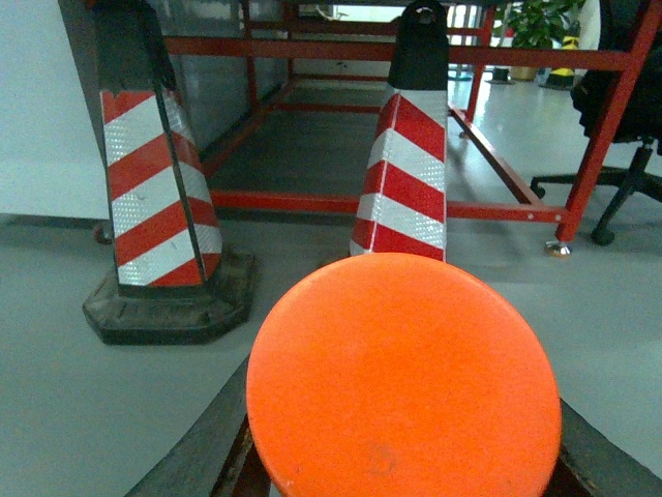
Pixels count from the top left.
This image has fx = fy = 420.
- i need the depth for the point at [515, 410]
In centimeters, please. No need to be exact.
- 6 cm
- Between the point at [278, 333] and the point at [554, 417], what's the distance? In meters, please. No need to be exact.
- 0.04 m
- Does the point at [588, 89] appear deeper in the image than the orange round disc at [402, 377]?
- yes
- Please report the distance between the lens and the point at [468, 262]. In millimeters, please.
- 1238 mm
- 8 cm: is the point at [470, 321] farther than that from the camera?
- no
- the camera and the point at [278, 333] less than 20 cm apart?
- yes
